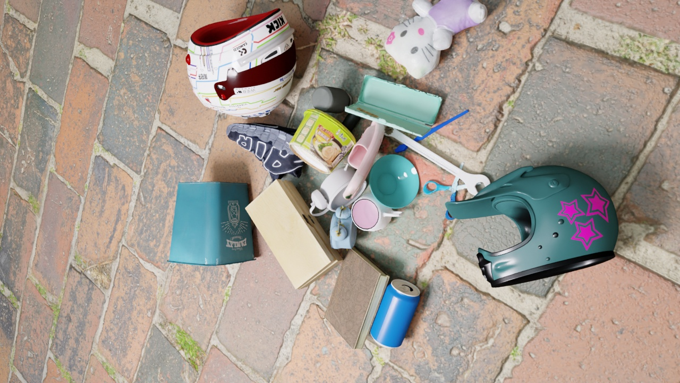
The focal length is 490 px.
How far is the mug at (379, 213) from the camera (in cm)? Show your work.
Opposite edges: (353, 204), (387, 224)
Real span across the line of sight ≈ 9.3 cm
Apparent span = √((387 − 353)² + (224 − 204)²) = 39 px
Distance from the camera = focal length × real span ÷ apparent span = 490 × 9.3 ÷ 39 = 116.8 cm
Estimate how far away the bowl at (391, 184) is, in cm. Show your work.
Opposite edges: (394, 154), (394, 208)
Real span across the line of sight ≈ 12.4 cm
Apparent span = 208 − 154 = 54 px
Distance from the camera = focal length × real span ÷ apparent span = 490 × 12.4 ÷ 54 = 112.5 cm
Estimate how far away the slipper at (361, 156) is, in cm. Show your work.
Opposite edges: (379, 123), (342, 196)
Real span across the line of sight ≈ 18.0 cm
Apparent span = √((379 − 342)² + (196 − 123)²) = 82 px
Distance from the camera = focal length × real span ÷ apparent span = 490 × 18.0 ÷ 82 = 107.6 cm
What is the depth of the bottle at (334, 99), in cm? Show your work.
Opposite edges: (311, 97), (352, 102)
Real span across the line of sight ≈ 9.7 cm
Apparent span = √((352 − 311)² + (102 − 97)²) = 41 px
Distance from the camera = focal length × real span ÷ apparent span = 490 × 9.7 ÷ 41 = 115.9 cm
